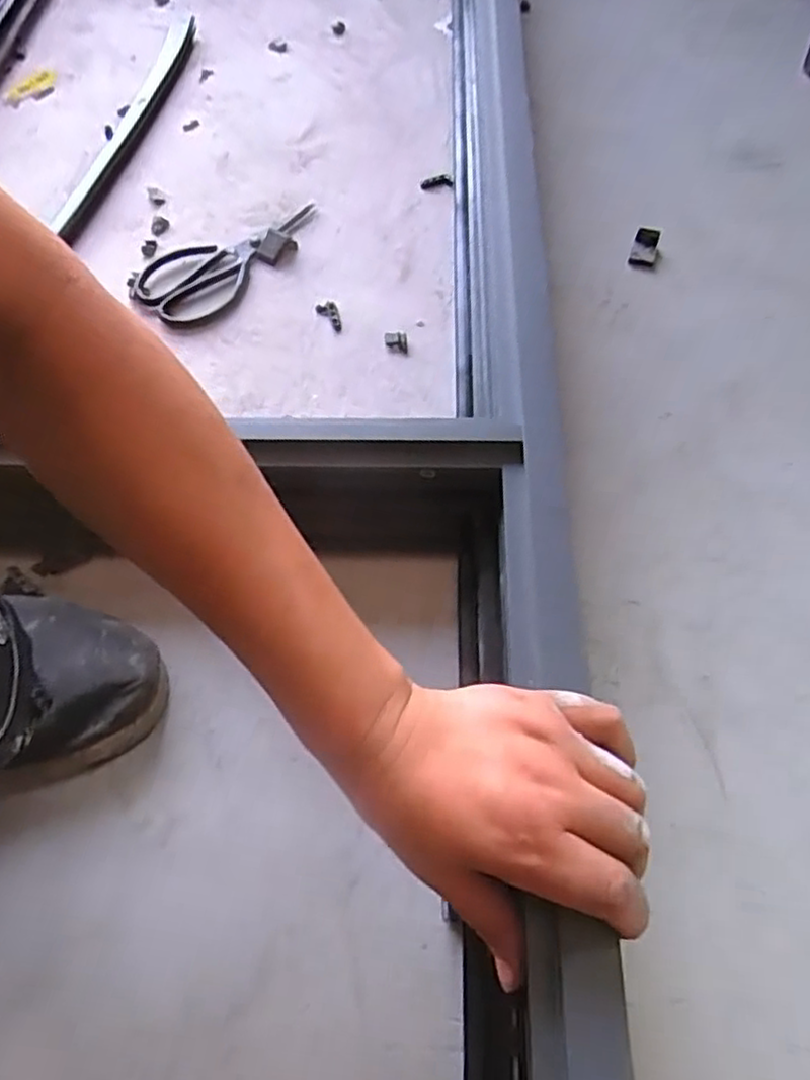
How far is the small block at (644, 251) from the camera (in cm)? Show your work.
Edges: (649, 228), (641, 269)
Physical size: about 3.5 cm
Size in pixels = sqrt((649 - 641)^2 + (269 - 228)^2) = 42 px
Focal length: about 710 px
Distance from the camera = focal length * physical size / size in pixels = 710 * 3.5 / 42 = 59.2 cm
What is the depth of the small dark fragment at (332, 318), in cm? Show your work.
Edges: (316, 305), (342, 331)
Physical size: about 3.0 cm
Size in pixels = sqrt((342 - 316)^2 + (331 - 305)^2) = 37 px
Distance from the camera = focal length * physical size / size in pixels = 710 * 3.0 / 37 = 57.6 cm
